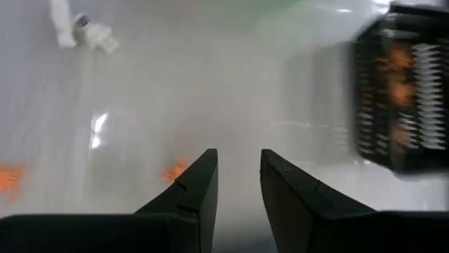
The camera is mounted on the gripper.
the orange spider seen at (1, 181) horizontal offset from tool tip (millimeters; count left as positive)	164
jaw tips to the orange spider seen at (1, 181) forward along the tool axis (millimeters)	51
vertical error from the gripper's centerline to the orange spider seen at (1, 181), wrist view (millimeters; positive means up)	-45
